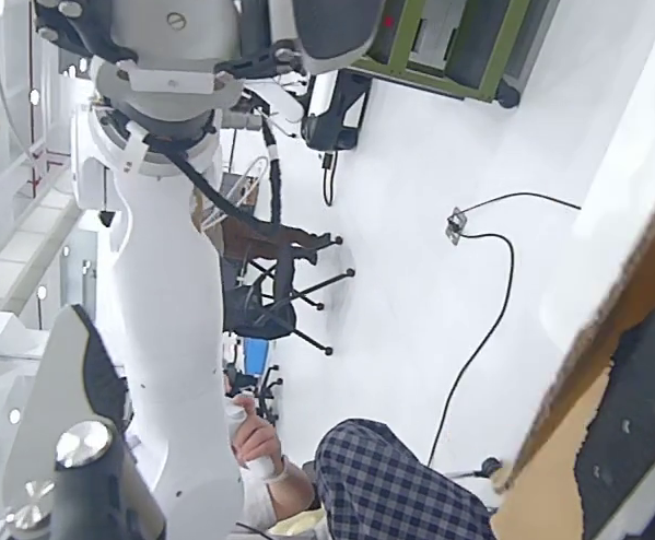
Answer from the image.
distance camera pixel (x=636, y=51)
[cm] 122.6 cm.
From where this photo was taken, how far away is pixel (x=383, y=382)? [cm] 246.2 cm.
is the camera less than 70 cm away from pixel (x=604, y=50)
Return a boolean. False
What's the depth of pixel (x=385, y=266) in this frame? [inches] 104.3 in.
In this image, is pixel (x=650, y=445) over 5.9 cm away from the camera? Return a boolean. True
